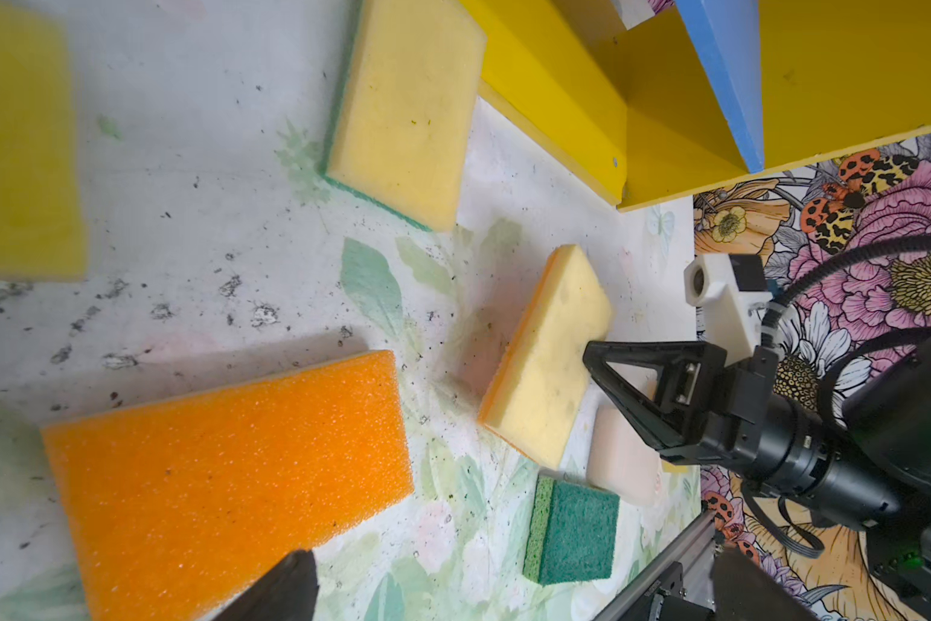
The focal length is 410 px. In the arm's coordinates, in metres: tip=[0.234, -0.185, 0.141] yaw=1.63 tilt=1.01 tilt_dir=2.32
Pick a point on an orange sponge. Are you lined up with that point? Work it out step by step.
Orange sponge: at (211, 481)
Spot straight below the gripper: (296, 500)
Offset right in the picture: about -0.029 m
Offset up in the picture: about 0.012 m
Picture right, in the arm's axes = (cos(yaw), sin(yaw)) = (cos(1.63), sin(1.63)) = (-0.059, 0.998)
Picture up, in the arm's axes = (-sin(yaw), cos(yaw)) = (-0.998, -0.059)
Move = offset right * picture right + offset up * picture up = -0.029 * (-0.059, 0.998) + 0.012 * (-0.998, -0.059) = (-0.010, -0.030) m
Goal = tip + move = (0.234, -0.185) + (-0.010, -0.030) = (0.224, -0.215) m
Length of the move = sqrt((-0.010)^2 + (-0.030)^2) = 0.032 m
Lined up (within 0.02 m)? 0.032 >= 0.02, so no
